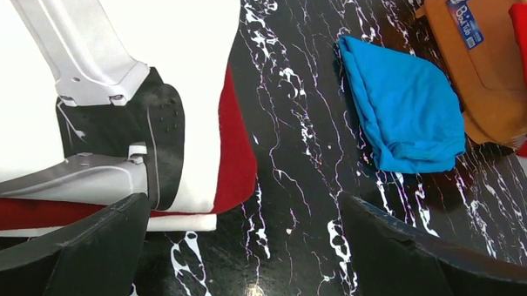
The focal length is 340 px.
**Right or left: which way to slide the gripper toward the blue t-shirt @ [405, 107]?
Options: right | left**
right

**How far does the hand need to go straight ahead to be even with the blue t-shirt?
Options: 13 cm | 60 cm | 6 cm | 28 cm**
28 cm

